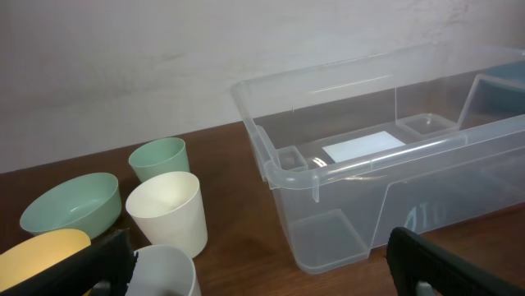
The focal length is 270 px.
Question: In a left-to-right scan of the image, is the container seen at [407, 160] met before or after the midpoint?
Options: before | after
Answer: after

Question: The yellow bowl seen at [44, 250] would vanish from the frame earliest under a pan in which direction, right or left?
Options: right | left
Answer: right

